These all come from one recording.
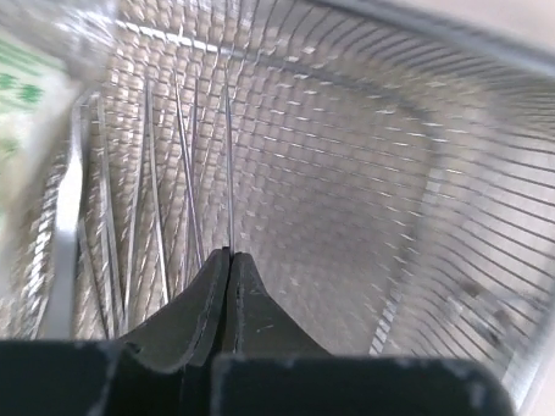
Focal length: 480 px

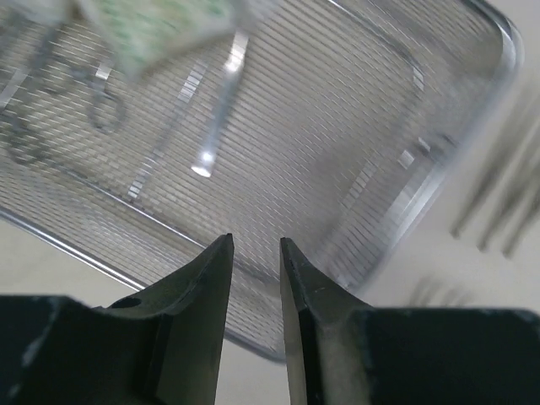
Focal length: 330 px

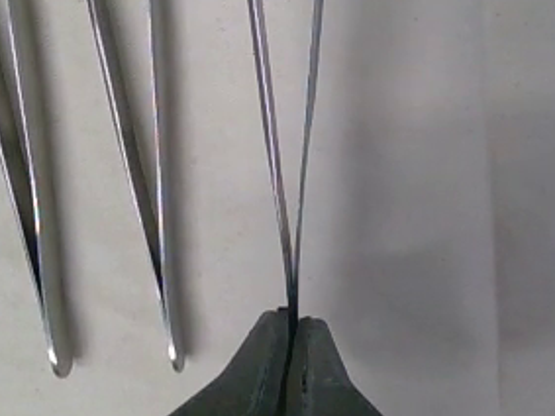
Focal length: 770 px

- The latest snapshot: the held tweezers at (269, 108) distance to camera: 0.166 m
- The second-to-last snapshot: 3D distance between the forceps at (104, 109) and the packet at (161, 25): 0.077 m
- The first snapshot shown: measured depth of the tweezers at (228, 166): 0.192 m
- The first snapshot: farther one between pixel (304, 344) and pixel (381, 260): pixel (381, 260)
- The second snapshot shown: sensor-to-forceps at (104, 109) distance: 0.250 m
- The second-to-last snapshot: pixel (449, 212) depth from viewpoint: 0.272 m
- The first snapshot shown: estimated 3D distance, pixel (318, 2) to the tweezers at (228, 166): 0.086 m
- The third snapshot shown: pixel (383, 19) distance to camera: 0.160 m
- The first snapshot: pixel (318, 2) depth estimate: 0.119 m
